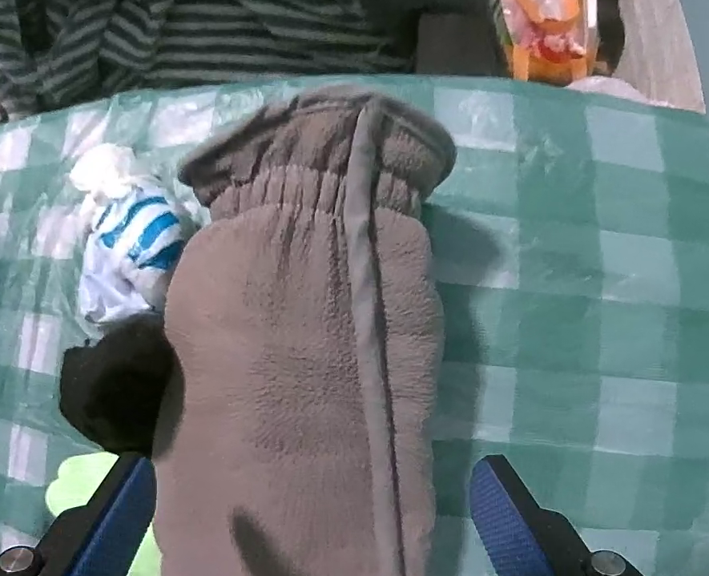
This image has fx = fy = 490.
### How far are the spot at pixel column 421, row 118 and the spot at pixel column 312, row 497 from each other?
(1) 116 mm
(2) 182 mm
(1) 116 mm

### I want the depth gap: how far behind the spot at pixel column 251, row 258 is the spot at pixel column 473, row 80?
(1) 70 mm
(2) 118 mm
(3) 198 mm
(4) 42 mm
(1) 70 mm

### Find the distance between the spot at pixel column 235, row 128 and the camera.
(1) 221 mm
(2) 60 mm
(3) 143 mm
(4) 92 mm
(3) 143 mm

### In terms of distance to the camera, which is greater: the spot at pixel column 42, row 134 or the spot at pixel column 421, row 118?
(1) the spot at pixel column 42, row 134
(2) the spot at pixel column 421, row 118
(1) the spot at pixel column 42, row 134

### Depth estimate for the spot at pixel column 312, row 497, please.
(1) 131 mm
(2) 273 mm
(1) 131 mm

